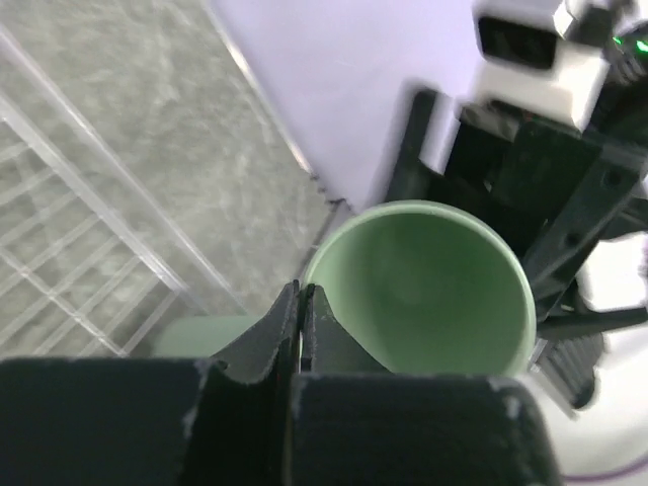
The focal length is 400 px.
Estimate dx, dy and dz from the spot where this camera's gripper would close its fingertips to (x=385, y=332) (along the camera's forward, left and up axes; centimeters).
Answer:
(3.6, -3.5, -2.3)

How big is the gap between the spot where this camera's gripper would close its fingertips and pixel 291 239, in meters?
0.522

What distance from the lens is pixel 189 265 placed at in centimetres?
48.8

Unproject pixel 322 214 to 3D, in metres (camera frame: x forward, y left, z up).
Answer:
(0.767, 0.000, 0.061)

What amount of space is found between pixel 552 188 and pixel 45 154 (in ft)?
1.416

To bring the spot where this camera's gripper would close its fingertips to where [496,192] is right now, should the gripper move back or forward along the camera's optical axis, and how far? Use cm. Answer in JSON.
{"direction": "forward", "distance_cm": 6.6}

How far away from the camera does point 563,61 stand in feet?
0.612

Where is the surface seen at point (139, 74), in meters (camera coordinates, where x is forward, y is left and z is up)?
(0.496, 0.232, 0.216)

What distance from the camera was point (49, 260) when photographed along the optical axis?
0.363 meters

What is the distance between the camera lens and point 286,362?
80 mm

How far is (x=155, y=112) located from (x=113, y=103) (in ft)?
0.178

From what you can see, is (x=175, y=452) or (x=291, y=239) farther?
(x=291, y=239)

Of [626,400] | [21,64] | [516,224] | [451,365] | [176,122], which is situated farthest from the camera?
[626,400]

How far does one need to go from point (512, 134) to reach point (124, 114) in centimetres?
43.2

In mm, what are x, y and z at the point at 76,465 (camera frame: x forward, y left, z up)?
(29, 18, -16)

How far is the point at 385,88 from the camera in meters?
0.681

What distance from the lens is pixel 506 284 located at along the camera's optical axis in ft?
0.490

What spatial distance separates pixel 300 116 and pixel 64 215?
0.487 metres

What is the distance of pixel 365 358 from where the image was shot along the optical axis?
8.2cm

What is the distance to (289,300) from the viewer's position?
12.3cm

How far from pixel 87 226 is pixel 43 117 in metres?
0.115

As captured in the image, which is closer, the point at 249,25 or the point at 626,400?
the point at 249,25

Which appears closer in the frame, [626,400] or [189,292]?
[189,292]

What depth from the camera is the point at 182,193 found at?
1.662ft

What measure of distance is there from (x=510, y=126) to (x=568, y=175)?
0.139ft

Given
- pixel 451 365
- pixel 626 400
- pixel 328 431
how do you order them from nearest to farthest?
pixel 328 431 < pixel 451 365 < pixel 626 400

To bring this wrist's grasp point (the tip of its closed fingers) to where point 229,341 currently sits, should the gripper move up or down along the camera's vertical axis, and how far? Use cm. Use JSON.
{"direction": "down", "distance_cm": 6.1}
